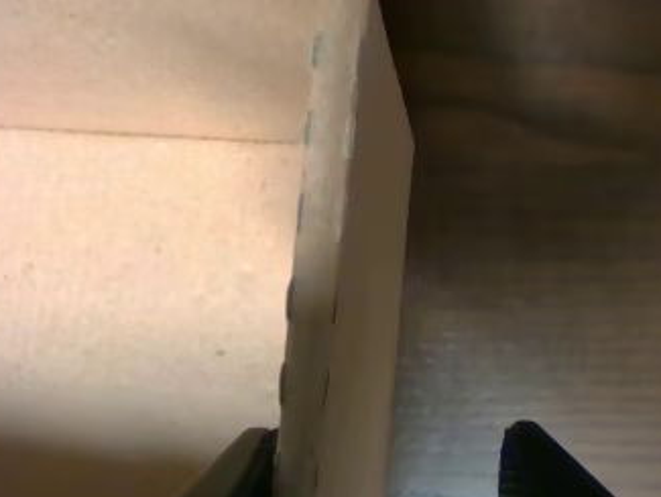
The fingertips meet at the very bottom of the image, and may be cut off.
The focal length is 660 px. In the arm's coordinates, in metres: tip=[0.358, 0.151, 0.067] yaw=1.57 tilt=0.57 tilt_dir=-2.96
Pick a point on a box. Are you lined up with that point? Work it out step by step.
Box: pixel (80, 141)
Going straight down, the gripper lands at: (422, 404)
Offset right in the image ≈ -0.097 m
Offset up in the image ≈ 0.071 m
Image right, in the arm's axes = (cos(yaw), sin(yaw)) = (cos(1.57), sin(1.57)) = (0.001, 1.000)
Image up, in the arm's axes = (-sin(yaw), cos(yaw)) = (-1.000, 0.001)
Move = offset right * image right + offset up * image up = -0.097 * (0.001, 1.000) + 0.071 * (-1.000, 0.001) = (-0.071, -0.097) m
Goal = tip + move = (0.358, 0.151) + (-0.071, -0.097) = (0.287, 0.054) m
Distance to move = sqrt((-0.071)^2 + (-0.097)^2) = 0.120 m
Lined up (within 0.02 m)? 0.120 >= 0.02, so no
